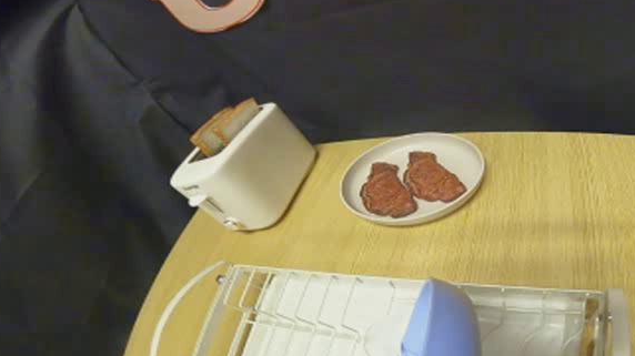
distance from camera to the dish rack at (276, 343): 15.3 in
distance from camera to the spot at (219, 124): 20.0 in
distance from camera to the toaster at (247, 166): 19.3 in
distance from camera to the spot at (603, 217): 12.0 in
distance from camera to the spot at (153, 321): 22.0 in
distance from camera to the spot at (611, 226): 11.5 in
